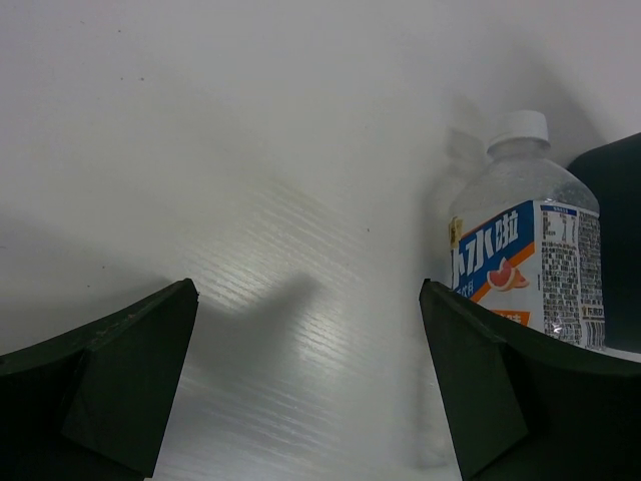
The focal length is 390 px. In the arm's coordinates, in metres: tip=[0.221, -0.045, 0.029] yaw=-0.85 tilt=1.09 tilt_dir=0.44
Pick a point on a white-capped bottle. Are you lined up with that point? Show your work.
White-capped bottle: pixel (524, 225)
Where the gripper would land, going straight down: (274, 291)
Gap right in the image: about 0.099 m
Gap up in the image: about 0.028 m
Image right, in the arm's axes = (cos(yaw), sin(yaw)) = (cos(-0.85), sin(-0.85)) = (0.660, -0.751)
Image up, in the arm's axes = (-sin(yaw), cos(yaw)) = (0.751, 0.660)
Move = gap right * image right + gap up * image up = 0.099 * (0.660, -0.751) + 0.028 * (0.751, 0.660) = (0.086, -0.056) m
Goal = tip + move = (0.221, -0.045) + (0.086, -0.056) = (0.307, -0.101) m
Length of the move = sqrt(0.086^2 + (-0.056)^2) = 0.103 m
Lined up (within 0.02 m)? 0.103 >= 0.02, so no
